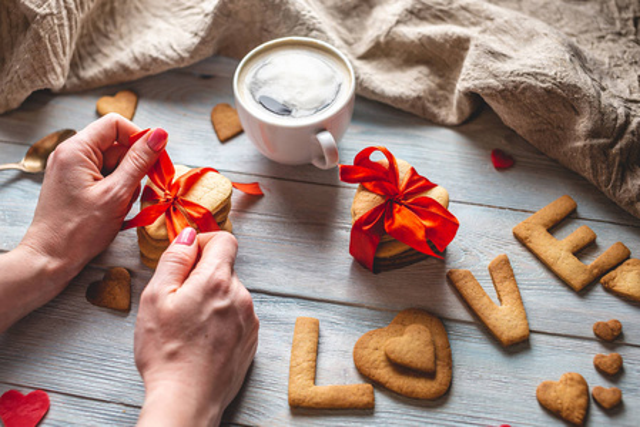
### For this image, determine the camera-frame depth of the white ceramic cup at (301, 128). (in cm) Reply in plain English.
Looks like 57.7 centimetres.

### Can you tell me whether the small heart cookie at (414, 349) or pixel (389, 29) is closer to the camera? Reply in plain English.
That would be the small heart cookie at (414, 349).

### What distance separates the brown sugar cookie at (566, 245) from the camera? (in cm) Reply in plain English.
The brown sugar cookie at (566, 245) sits about 60.4 centimetres away.

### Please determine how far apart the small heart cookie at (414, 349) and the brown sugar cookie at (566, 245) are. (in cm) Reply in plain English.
About 14.9 centimetres.

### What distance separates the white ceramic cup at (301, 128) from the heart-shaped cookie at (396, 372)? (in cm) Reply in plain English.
18.6 centimetres

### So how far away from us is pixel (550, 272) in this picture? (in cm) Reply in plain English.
Its depth is about 60.2 centimetres.

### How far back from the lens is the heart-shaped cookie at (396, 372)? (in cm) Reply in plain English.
Close to 55.6 centimetres.

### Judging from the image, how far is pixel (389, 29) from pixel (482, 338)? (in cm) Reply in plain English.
27.2 centimetres or so.

